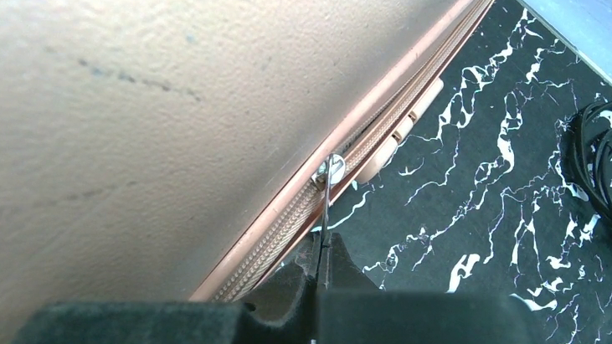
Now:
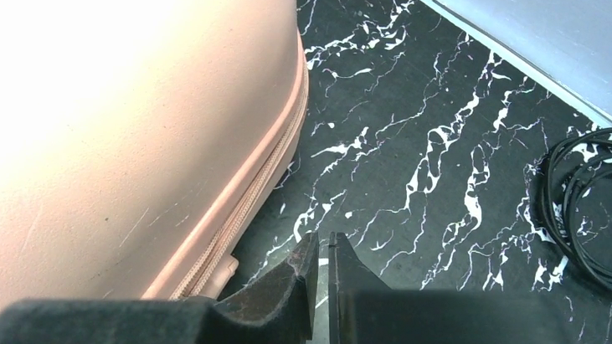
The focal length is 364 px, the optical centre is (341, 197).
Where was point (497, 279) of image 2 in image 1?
[529, 226]
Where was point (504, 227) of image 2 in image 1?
[536, 176]
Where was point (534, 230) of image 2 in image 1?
[565, 184]
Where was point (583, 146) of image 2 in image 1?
[610, 113]
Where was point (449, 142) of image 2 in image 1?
[483, 83]
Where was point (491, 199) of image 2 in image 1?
[523, 146]
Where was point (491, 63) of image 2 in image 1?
[525, 19]
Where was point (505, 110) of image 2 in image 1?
[537, 65]
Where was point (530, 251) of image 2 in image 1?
[561, 204]
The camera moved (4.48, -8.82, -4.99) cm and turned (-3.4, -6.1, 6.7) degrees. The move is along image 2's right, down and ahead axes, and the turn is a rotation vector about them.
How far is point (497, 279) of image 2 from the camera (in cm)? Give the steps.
In image 1: (529, 226)
Lens distortion: small
Without the rotation = (529, 226) rotated by (3.4, 6.1, -6.7) degrees = (582, 180)
Shift in y = 180 - 279 = -99 px
Pixels from centre = 180 - 197 = -17 px
Depth = (focal length * move down - pixels from centre * move ahead) / shift = (364 * (-8.82) - (-17) * (-4.99)) / (-99) = (-3210.48 - 84.83) / (-99) = -3295.31 / (-99) = 33.3 cm
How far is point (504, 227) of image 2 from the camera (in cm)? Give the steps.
In image 1: (536, 176)
Lens distortion: small
Without the rotation = (536, 176) rotated by (3.4, 6.1, -6.7) degrees = (585, 125)
Shift in y = 125 - 227 = -102 px
Pixels from centre = 125 - 197 = -72 px
Depth = (focal length * move down - pixels from centre * move ahead) / shift = (364 * (-8.82) - (-72) * (-4.99)) / (-102) = (-3210.48 - 359.28) / (-102) = -3569.76 / (-102) = 35.0 cm
